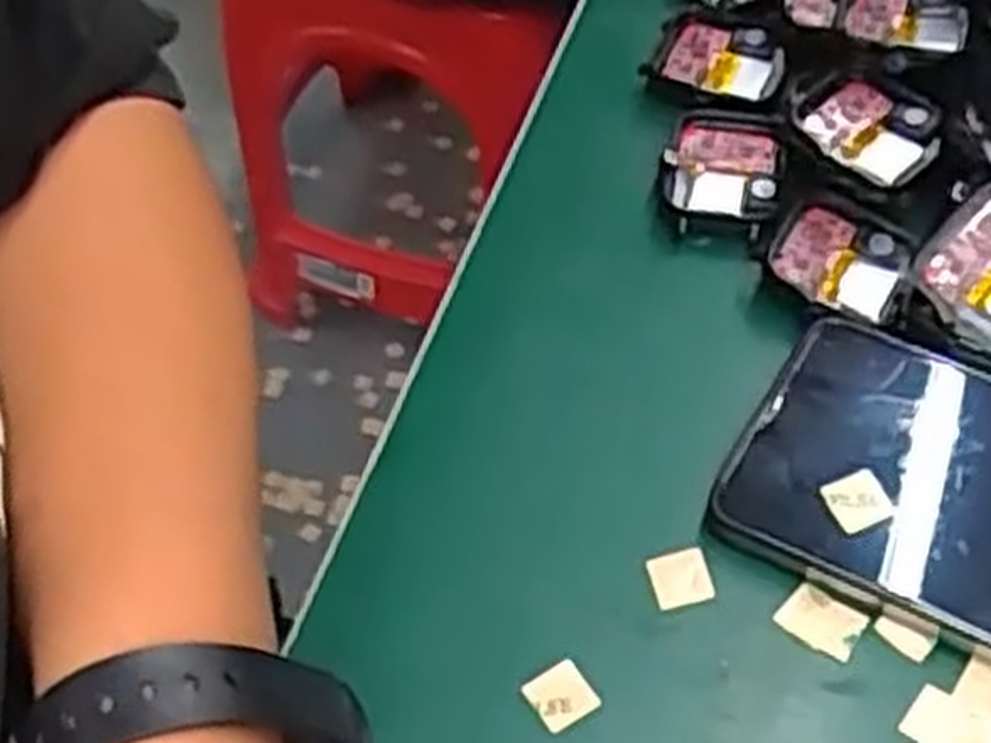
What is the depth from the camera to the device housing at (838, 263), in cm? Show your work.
Edges: (774, 235), (902, 289)
Real size parallel to the image plane: about 4.2 cm
Apparent size = sqrt((902 - 774)^2 + (289 - 235)^2) = 139 px
Focal length: about 1350 px
Distance = focal length * real size / apparent size = 1350 * 4.2 / 139 = 40.8 cm
